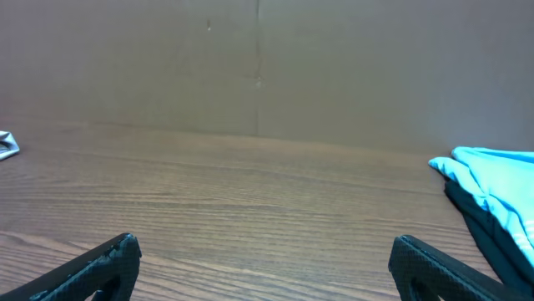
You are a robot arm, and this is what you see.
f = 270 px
If the end effector should aim straight at the cloth @ 505,257, what in-plane move is needed (mm)? Answer: 292 mm right, 185 mm down.
What is the depth gap between the gripper fingertips and the cloth @ 505,257, along the approach direction only (mm)? Answer: 174 mm.
